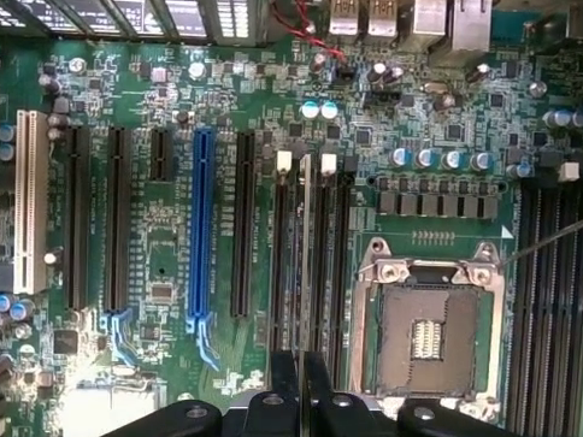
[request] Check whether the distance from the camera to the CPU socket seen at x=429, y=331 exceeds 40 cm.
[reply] No.
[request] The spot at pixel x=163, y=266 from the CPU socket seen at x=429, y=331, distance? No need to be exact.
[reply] Around 14 cm.
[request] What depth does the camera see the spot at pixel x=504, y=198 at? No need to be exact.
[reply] Around 25 cm.
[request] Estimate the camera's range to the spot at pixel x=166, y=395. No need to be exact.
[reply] Around 24 cm.
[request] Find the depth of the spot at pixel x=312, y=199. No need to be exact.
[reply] Around 24 cm.
